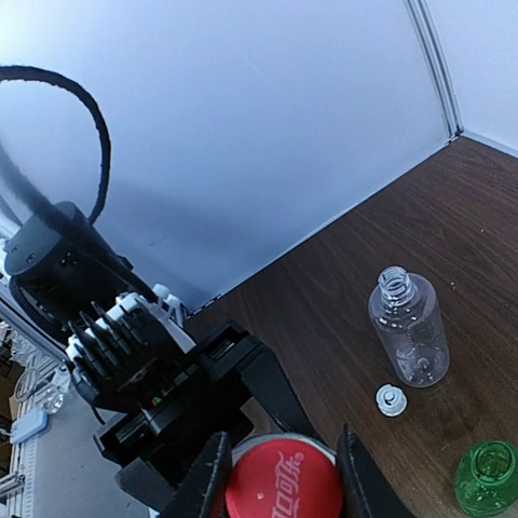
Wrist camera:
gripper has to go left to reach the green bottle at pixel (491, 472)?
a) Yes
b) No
b
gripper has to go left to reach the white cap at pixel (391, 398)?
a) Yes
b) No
b
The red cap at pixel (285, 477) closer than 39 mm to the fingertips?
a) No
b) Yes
b
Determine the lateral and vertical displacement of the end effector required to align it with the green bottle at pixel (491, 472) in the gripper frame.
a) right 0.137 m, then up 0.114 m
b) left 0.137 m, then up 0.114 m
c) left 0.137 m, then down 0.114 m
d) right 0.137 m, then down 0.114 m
d
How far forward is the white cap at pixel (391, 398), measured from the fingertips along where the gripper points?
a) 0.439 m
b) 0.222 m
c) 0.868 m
b
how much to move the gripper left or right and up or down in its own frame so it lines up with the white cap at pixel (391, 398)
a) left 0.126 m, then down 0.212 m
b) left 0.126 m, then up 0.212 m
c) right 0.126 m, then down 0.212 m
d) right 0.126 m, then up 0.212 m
c
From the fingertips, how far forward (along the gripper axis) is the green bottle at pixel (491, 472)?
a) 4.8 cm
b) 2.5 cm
a
